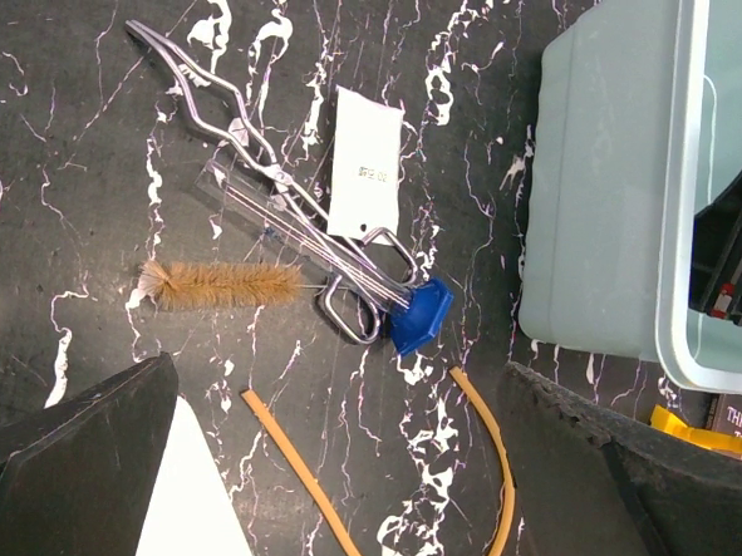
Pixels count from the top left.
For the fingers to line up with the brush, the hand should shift eight centimetres left.
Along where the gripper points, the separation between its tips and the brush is eleven centimetres.
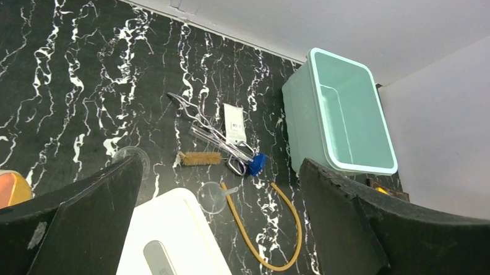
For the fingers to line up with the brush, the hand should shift six centimetres left.
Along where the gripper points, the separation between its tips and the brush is twenty-one centimetres.
